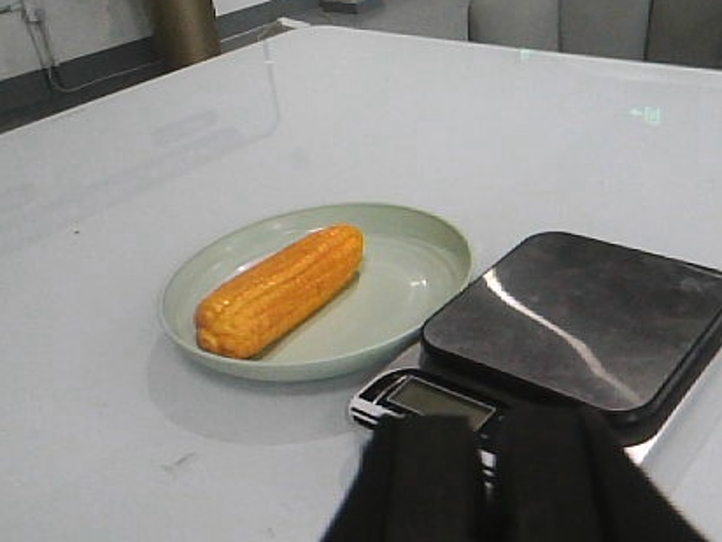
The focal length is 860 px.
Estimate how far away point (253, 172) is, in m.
0.77
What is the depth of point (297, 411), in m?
0.47
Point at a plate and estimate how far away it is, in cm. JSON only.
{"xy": [416, 262], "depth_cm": 59.0}
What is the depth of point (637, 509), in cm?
9.0
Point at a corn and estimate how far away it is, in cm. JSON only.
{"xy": [260, 304], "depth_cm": 50.2}
